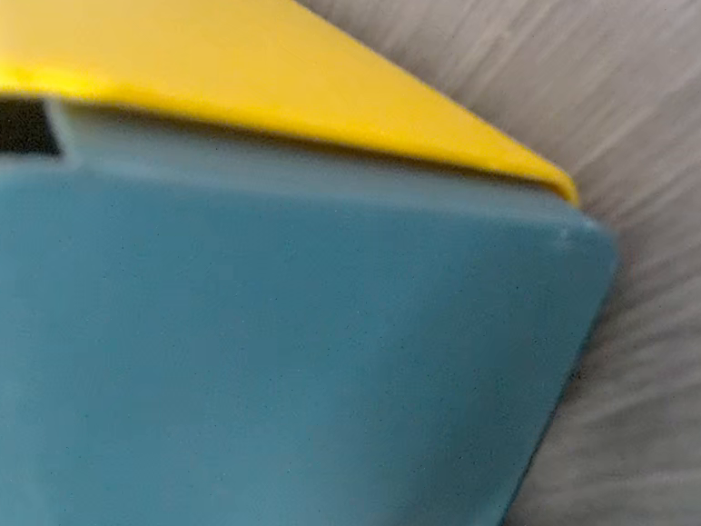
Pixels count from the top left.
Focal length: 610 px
What's the camera depth reading for the point at (457, 458)?

8.2 centimetres

What's the camera depth reading for the point at (419, 332)?

6.9 centimetres

What's the camera depth reading for the point at (163, 477)?

6.5 centimetres

What's the camera depth reading for the point at (309, 515)?

7.5 centimetres

